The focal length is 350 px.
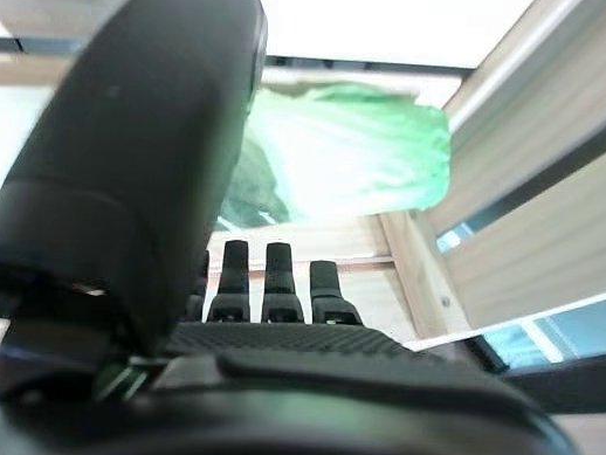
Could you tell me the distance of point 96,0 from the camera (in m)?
0.13

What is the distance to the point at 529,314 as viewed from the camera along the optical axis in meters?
0.25

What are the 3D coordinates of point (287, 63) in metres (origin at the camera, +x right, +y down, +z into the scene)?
(-0.009, -0.086, 0.184)

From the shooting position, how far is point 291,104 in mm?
185

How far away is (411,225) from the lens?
1.016ft

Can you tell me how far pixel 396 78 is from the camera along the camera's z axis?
0.20 meters

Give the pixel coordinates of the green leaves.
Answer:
[350, 163]

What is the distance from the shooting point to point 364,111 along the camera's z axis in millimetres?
197

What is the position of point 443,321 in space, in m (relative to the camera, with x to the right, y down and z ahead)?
(0.106, 0.072, 0.290)

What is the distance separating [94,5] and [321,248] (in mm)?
232

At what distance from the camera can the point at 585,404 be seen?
0.24 m

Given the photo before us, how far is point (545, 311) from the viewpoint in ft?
0.78
